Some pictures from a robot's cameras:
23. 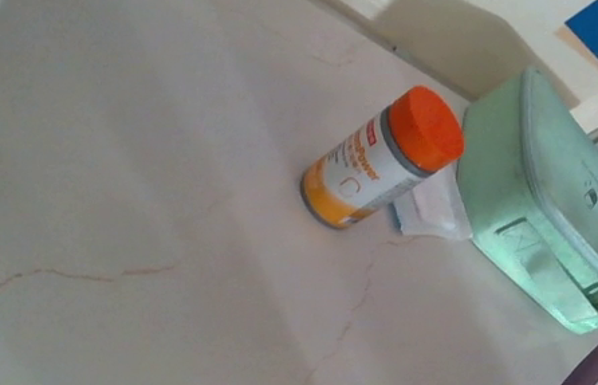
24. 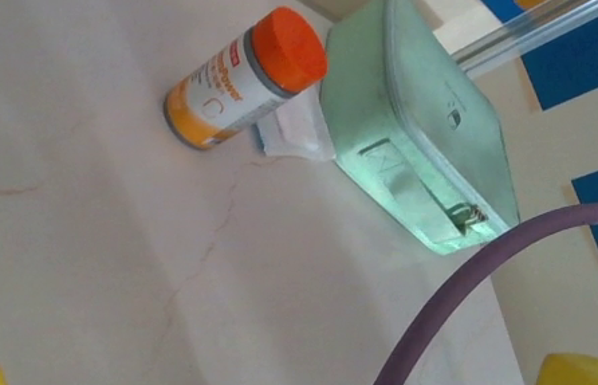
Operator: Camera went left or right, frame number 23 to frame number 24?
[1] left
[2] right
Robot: 2
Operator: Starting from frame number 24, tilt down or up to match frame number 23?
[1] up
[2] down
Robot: 1
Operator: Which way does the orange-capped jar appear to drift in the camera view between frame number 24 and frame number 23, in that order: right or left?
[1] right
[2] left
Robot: 1
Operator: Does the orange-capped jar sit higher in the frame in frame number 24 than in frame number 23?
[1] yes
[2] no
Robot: 1
